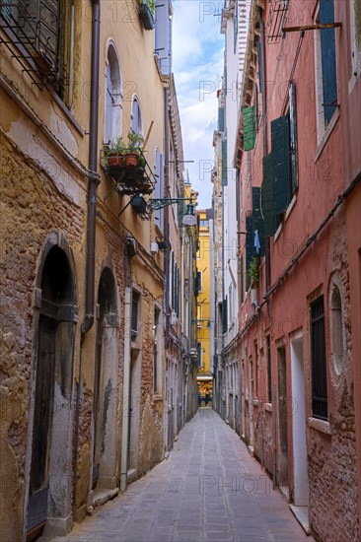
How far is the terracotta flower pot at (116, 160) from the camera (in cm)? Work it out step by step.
Endpoints: (107, 159), (123, 159)
Real span ≈ 20.2 cm
Span in pixels = 123 − 107 = 16 px
Focal length ≈ 640 px
Distance = focal length × real span ÷ span in pixels = 640 × 20.2 ÷ 16 = 808.0 cm
